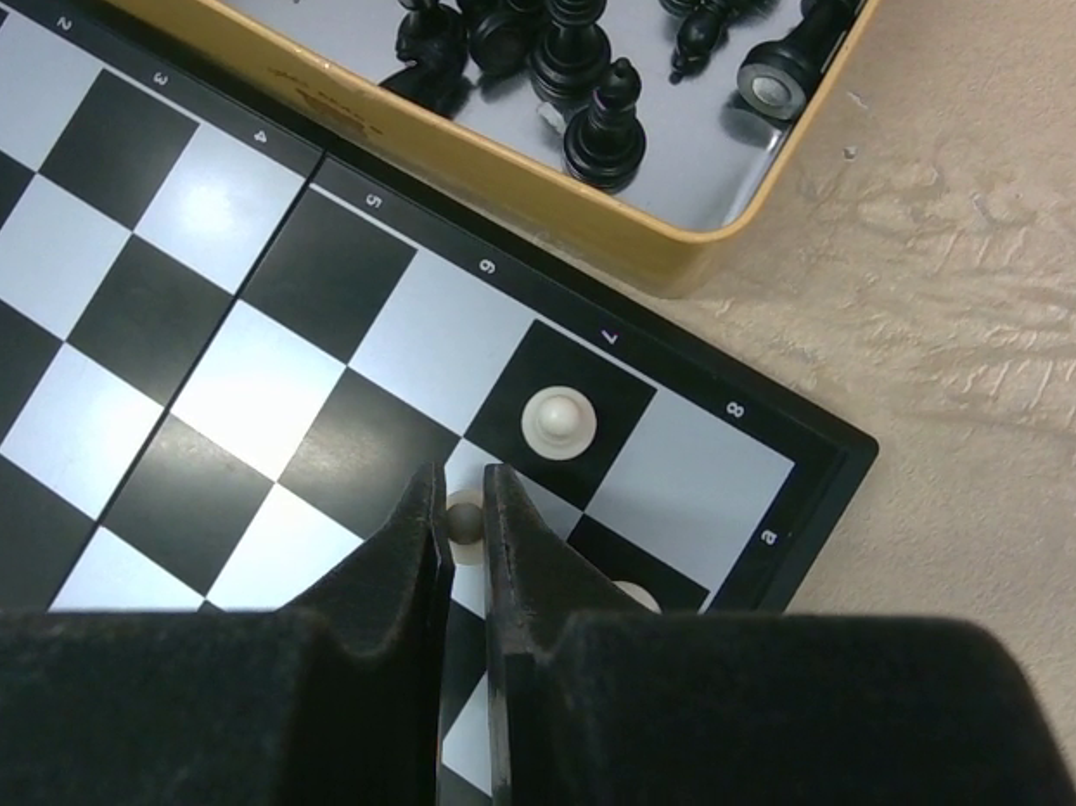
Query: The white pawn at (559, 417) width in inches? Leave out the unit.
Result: 0.6
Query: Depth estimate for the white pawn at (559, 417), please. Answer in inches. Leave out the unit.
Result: 6.3
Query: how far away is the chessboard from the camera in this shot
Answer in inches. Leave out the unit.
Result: 7.1
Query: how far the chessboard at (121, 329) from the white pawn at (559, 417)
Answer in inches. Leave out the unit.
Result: 4.2
